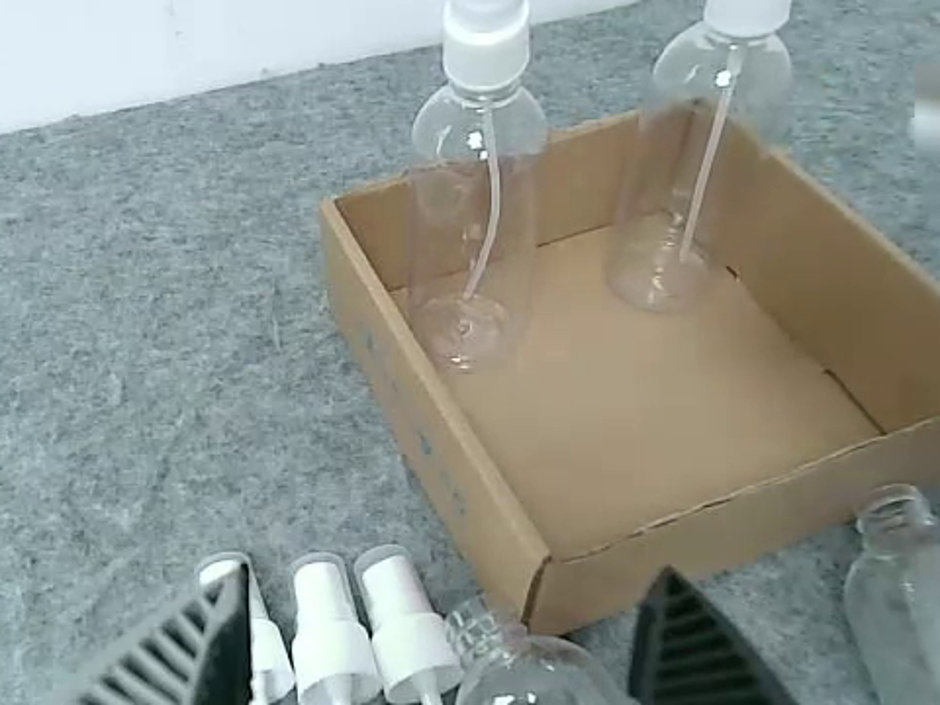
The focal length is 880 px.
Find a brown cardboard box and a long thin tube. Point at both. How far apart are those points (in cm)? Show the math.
Brown cardboard box: at (705, 437), depth ≈ 33.2 cm
Long thin tube: at (735, 55), depth ≈ 29.5 cm
Difference in the image plane ≈ 12.7 cm
Depth difference = 33.2 - 29.5 = 3.7 cm
Distance = √(difference in the image plane² + depth difference²) = √(12.7² + 3.7²) = 13.2 cm
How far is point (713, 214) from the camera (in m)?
0.340
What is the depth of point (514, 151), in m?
0.276
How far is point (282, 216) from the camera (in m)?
0.415
